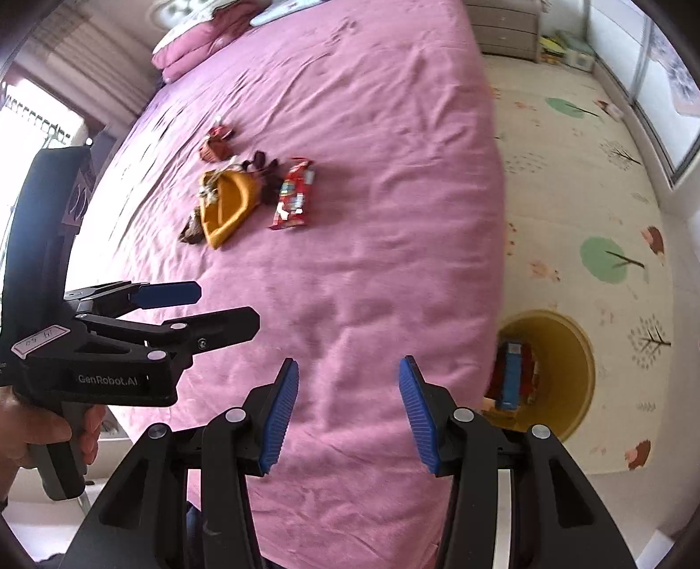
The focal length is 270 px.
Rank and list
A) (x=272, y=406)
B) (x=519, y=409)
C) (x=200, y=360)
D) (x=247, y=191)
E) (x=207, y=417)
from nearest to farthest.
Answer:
(x=272, y=406) < (x=207, y=417) < (x=200, y=360) < (x=247, y=191) < (x=519, y=409)

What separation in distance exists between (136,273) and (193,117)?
50.0 cm

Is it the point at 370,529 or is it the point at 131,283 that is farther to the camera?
the point at 370,529

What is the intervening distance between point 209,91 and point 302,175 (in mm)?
745

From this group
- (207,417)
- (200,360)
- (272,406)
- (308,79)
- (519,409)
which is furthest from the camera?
(519,409)

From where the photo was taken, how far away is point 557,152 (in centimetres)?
70.1

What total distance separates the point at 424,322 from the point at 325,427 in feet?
0.46

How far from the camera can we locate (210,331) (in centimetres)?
10.8

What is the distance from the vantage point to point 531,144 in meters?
0.74

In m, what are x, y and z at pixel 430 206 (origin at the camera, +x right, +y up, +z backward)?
(0.086, 0.084, -0.274)

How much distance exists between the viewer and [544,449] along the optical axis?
0.175 ft

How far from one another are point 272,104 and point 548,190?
0.85 meters

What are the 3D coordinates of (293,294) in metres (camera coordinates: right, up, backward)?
(-0.061, -0.010, -0.292)

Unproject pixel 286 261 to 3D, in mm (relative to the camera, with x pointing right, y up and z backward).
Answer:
(-73, 26, -308)

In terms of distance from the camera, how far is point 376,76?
36.2 cm

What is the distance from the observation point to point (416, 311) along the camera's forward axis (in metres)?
0.25

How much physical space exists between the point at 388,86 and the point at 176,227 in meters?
0.45

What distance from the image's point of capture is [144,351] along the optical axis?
70mm

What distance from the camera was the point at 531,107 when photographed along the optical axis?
77.9cm

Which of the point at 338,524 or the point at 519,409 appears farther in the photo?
the point at 519,409

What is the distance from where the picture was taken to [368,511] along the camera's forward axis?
0.634ft

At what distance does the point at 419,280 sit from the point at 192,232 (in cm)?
35.2
